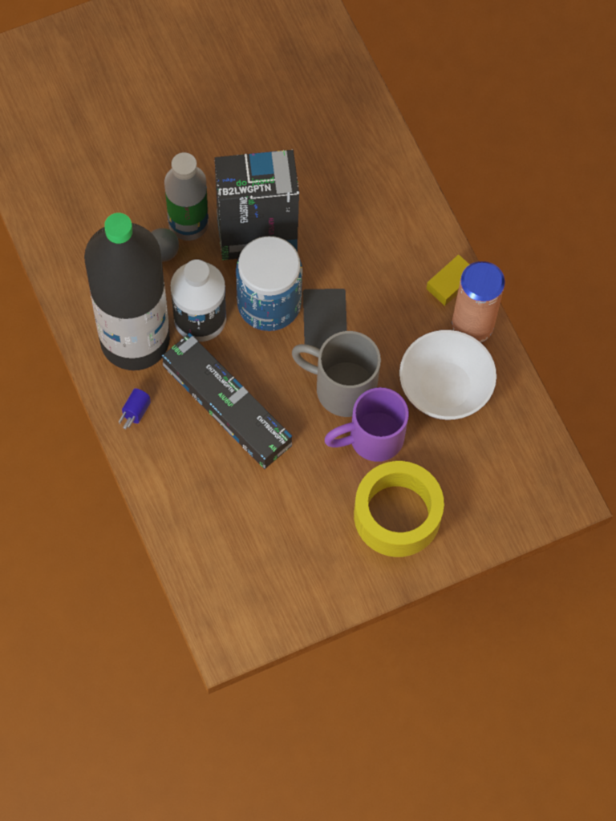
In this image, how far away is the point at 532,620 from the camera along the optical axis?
3.137 metres

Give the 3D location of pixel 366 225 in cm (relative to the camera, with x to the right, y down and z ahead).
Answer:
(7.6, -23.7, 262.4)

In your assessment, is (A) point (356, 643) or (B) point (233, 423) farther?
(A) point (356, 643)

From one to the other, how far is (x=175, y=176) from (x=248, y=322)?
0.207m

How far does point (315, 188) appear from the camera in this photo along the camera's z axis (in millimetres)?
2642

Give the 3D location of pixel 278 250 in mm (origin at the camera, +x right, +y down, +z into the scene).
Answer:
(-36, -194, 2478)

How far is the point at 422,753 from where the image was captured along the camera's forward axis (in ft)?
10.028

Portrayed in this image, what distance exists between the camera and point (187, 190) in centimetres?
249.9

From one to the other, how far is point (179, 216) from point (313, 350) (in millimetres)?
253

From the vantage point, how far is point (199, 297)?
2463 millimetres

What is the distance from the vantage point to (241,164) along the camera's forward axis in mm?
2467

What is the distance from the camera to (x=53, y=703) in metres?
3.074

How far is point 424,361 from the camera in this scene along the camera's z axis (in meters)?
2.543

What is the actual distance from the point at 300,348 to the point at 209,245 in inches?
8.78

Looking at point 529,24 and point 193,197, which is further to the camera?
point 529,24

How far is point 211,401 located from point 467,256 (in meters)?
0.390
